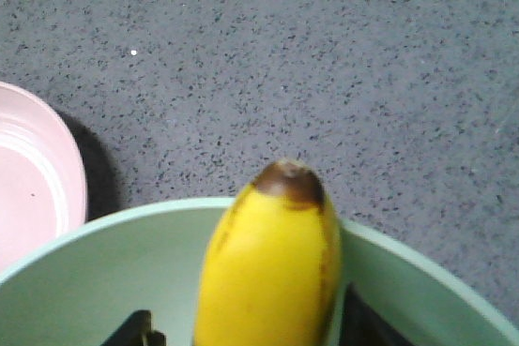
If the camera panned right, would the bowl at (24,330)'s distance from the centre of the view grow? yes
If this photo were cropped to just its left half, would most of the bowl at (24,330) survive the crop? yes
